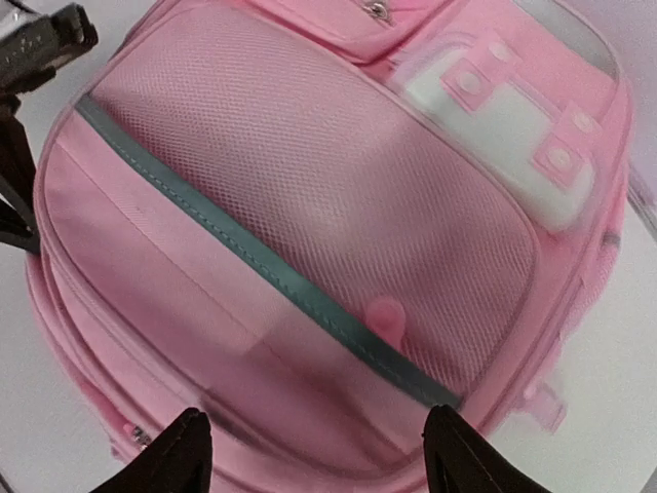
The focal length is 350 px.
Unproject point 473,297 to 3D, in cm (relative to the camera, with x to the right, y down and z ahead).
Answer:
(6.3, 2.1, 13.7)

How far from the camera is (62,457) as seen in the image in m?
0.230

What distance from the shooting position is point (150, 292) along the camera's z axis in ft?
0.429

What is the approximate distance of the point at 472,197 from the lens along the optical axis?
0.148m

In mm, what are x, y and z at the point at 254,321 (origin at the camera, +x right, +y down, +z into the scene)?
(-25, 28, 129)

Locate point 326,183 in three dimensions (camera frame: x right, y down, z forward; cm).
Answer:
(0.2, -2.7, 14.6)

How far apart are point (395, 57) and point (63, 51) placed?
179 millimetres

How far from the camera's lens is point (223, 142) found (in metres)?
0.148

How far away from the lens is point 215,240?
134 millimetres

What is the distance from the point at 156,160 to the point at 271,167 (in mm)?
51

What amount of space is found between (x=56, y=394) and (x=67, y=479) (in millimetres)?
87

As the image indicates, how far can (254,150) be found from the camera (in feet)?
0.484

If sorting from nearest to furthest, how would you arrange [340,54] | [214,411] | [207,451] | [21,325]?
[207,451], [214,411], [340,54], [21,325]

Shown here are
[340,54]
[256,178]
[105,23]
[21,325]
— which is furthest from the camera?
[105,23]

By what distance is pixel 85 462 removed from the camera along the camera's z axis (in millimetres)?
231

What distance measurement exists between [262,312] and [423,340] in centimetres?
6.3

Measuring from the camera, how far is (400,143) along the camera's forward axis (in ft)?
0.503

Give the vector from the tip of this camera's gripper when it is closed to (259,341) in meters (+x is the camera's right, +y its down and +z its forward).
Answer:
(-0.025, -0.016, 0.033)

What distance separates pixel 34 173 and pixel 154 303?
126 mm

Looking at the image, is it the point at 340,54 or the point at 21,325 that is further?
the point at 21,325

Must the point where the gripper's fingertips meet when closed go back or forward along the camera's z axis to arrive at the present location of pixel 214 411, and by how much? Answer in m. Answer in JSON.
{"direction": "forward", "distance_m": 0.021}

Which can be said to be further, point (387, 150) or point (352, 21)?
point (352, 21)

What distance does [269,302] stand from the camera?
0.427ft

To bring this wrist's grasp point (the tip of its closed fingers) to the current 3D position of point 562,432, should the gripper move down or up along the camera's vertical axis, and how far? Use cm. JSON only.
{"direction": "down", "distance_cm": 12.0}

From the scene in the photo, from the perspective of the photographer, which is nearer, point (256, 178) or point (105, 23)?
point (256, 178)

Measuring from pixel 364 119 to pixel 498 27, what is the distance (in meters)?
0.128

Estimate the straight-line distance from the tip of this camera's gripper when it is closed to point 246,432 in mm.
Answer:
39
